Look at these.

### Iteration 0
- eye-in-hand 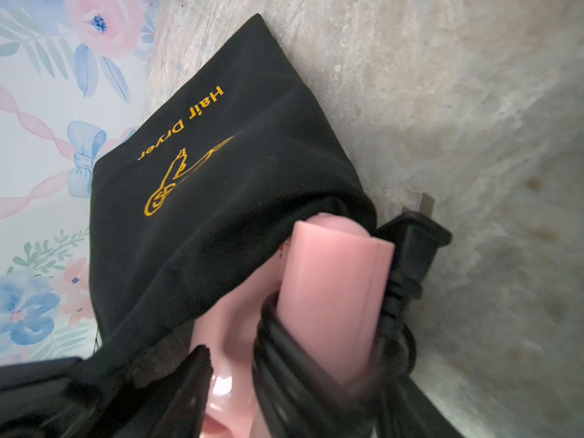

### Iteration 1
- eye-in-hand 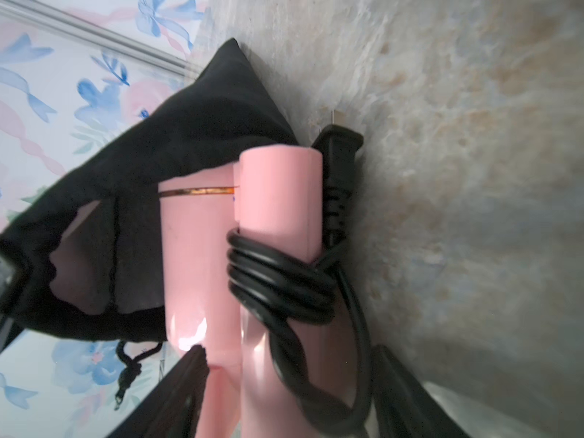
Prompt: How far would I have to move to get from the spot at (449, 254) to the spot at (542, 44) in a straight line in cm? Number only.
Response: 5.4

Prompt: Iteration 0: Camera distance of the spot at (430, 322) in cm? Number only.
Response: 10.2

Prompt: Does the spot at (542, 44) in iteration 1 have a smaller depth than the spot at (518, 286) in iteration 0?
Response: yes

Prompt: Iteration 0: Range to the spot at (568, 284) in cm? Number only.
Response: 7.8

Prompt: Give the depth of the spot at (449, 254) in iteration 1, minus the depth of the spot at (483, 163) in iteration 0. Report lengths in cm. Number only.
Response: -2.2

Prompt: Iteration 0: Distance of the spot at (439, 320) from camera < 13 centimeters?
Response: yes

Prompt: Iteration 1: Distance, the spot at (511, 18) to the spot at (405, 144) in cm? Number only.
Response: 3.9

